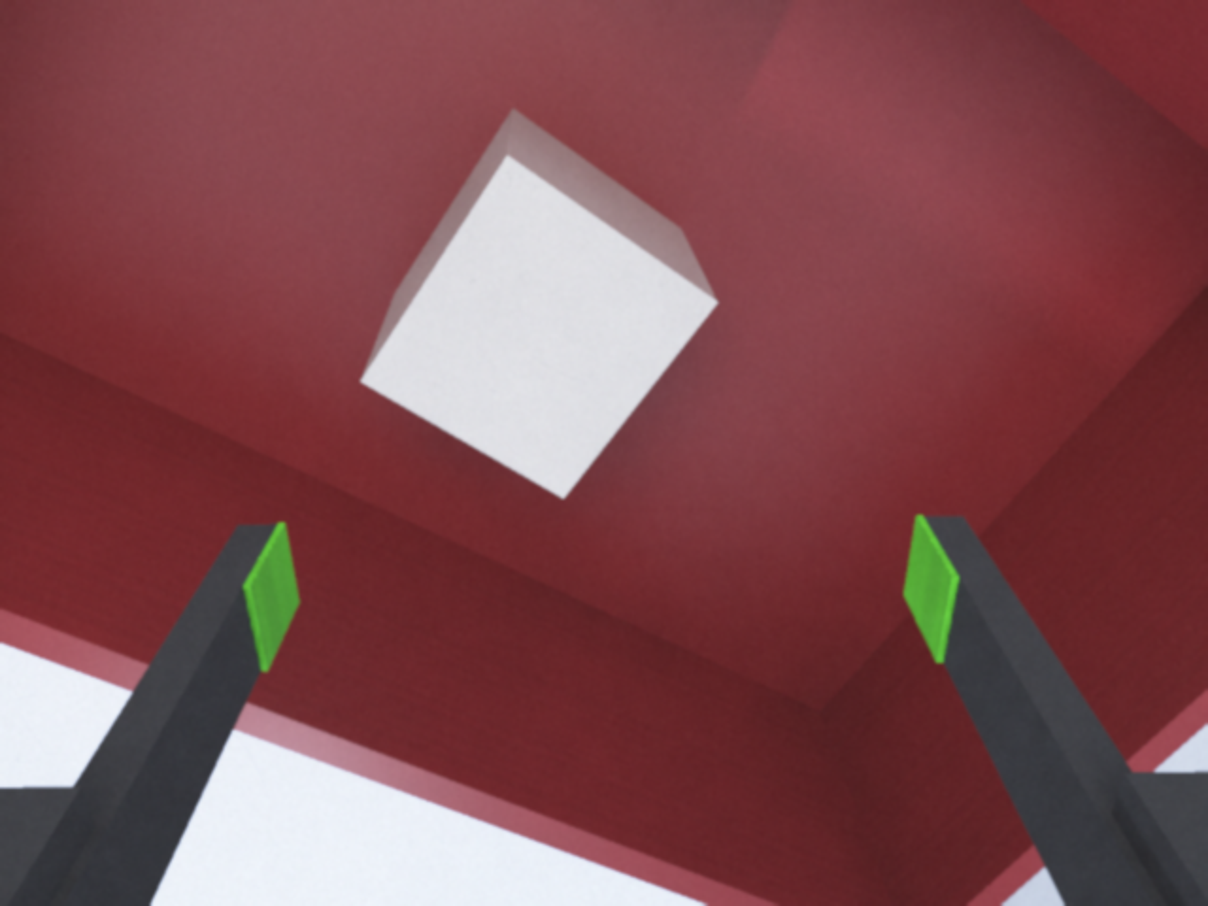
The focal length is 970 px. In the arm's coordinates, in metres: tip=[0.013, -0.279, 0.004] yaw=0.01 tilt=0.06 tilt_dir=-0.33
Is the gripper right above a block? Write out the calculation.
Block: pixel (538, 310)
Going straight down, the gripper lands at: (580, 372)
Offset right in the image ≈ -0.008 m
Offset up in the image ≈ 0.013 m
Image right, in the arm's axes = (cos(yaw), sin(yaw)) = (cos(0.01), sin(0.01)) = (1.000, 0.010)
Image up, in the arm's axes = (-sin(yaw), cos(yaw)) = (-0.010, 1.000)
Move = offset right · image right + offset up · image up = -0.008 · (1.000, 0.010) + 0.013 · (-0.010, 1.000) = (-0.008, 0.013) m
Goal = tip + move = (0.013, -0.279) + (-0.008, 0.013) = (0.005, -0.266) m
Length of the move = √((-0.008)² + 0.013²) = 0.015 m
Lined up (within 0.02 m)? 0.015 < 0.02, so yes
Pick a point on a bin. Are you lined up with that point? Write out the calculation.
Bin: pixel (754, 501)
Going straight down, the gripper lands at: (580, 372)
Offset right in the image ≈ 0.047 m
Offset up in the image ≈ -0.060 m
Image right, in the arm's axes = (cos(yaw), sin(yaw)) = (cos(0.01), sin(0.01)) = (1.000, 0.010)
Image up, in the arm's axes = (-sin(yaw), cos(yaw)) = (-0.010, 1.000)
Move = offset right · image right + offset up · image up = 0.047 · (1.000, 0.010) + (-0.060) · (-0.010, 1.000) = (0.048, -0.060) m
Goal = tip + move = (0.013, -0.279) + (0.048, -0.060) = (0.061, -0.339) m
Length of the move = √(0.048² + (-0.060)²) = 0.077 m
Lined up (within 0.02 m)? 0.077 ≥ 0.02, so no
